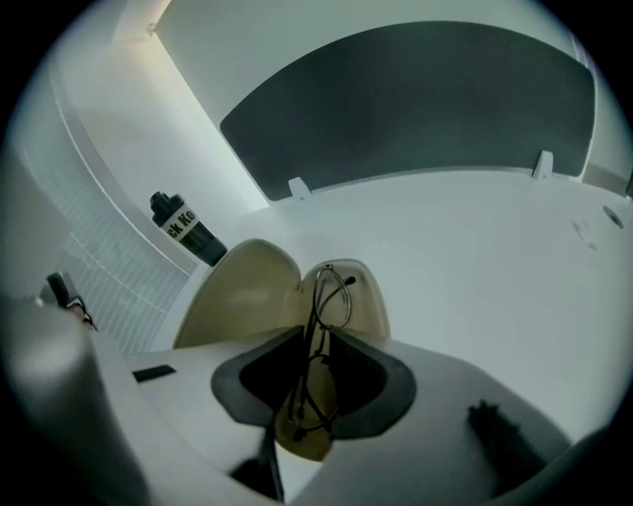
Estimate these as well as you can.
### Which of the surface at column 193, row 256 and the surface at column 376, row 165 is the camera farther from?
surface at column 193, row 256

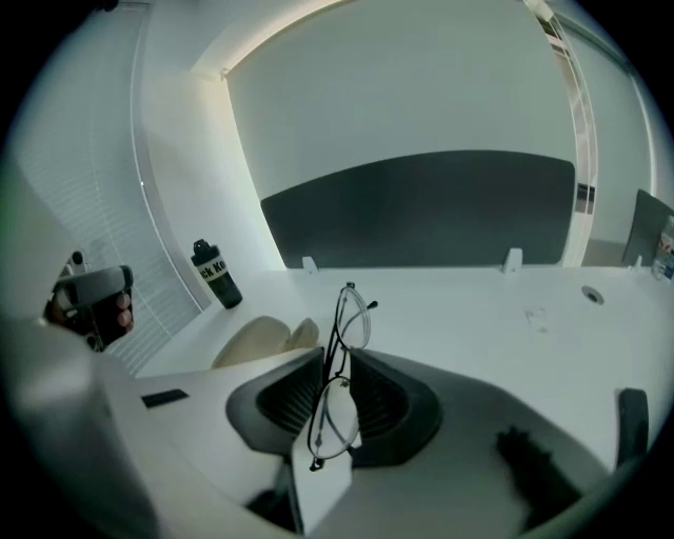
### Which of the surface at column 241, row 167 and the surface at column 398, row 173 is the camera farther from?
surface at column 241, row 167

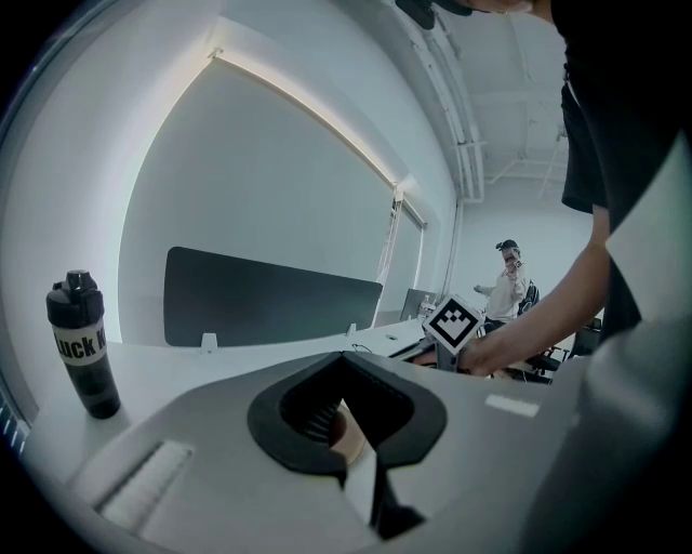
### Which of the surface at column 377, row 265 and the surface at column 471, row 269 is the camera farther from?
surface at column 471, row 269

